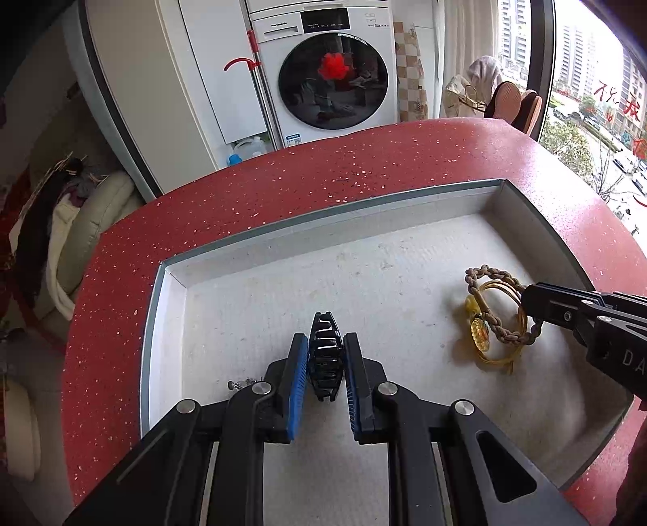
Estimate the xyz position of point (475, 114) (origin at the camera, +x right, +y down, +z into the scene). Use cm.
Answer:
(56.7, -61.5, 67.0)

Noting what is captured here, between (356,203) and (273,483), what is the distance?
7.08 inches

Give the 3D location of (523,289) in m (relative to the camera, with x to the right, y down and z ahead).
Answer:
(0.125, 0.008, 0.122)

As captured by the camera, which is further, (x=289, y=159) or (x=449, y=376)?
(x=289, y=159)

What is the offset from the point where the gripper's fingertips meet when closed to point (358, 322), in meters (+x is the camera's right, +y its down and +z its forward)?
(0.020, -0.007, 0.016)

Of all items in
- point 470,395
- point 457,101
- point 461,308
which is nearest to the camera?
point 470,395

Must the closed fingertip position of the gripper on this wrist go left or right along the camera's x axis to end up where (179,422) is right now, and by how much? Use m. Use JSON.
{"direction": "left", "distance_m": 0.045}

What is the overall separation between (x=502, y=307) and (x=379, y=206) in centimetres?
11.1

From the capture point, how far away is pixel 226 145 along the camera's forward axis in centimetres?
102.5

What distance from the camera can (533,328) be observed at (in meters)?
0.108

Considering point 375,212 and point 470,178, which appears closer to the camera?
point 375,212

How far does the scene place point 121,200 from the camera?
64.4 centimetres

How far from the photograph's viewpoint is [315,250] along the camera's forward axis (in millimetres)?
184

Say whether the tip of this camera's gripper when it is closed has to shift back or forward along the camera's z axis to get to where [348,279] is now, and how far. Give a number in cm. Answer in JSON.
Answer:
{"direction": "forward", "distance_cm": 3.5}

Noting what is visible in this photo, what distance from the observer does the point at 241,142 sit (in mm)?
1047

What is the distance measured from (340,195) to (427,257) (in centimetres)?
10.3

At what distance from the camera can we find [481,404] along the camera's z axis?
0.106m

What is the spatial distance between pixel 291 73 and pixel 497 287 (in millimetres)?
1109

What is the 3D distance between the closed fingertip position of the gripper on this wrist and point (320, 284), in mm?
47

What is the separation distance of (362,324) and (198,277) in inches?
5.02

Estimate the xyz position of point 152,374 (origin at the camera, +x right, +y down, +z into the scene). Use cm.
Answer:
(-10.5, 5.9, 11.6)

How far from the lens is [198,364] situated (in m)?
0.144

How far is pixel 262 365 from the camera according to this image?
5.48 inches

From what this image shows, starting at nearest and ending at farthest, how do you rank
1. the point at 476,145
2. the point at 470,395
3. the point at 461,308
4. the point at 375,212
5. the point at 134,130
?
the point at 470,395 → the point at 461,308 → the point at 375,212 → the point at 476,145 → the point at 134,130

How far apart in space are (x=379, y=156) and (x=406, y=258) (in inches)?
6.22

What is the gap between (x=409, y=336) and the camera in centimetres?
13.7
